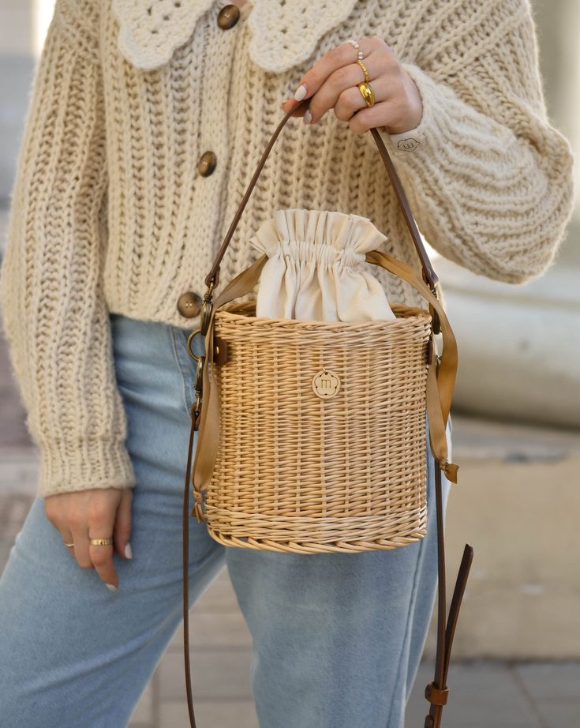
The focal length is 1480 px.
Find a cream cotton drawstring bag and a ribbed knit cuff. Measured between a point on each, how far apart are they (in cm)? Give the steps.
Cream cotton drawstring bag: pixel (319, 267), depth ≈ 126.1 cm
Ribbed knit cuff: pixel (84, 466), depth ≈ 137.9 cm
Difference across the image ≈ 27.9 cm
Depth difference = 137.9 - 126.1 = 11.8 cm
Straight-line distance = √(difference across the image² + depth difference²) = √(27.9² + 11.8²) = 30.3 cm
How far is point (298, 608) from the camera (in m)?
1.344
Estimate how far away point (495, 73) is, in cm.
136.4
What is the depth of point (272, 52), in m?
1.316
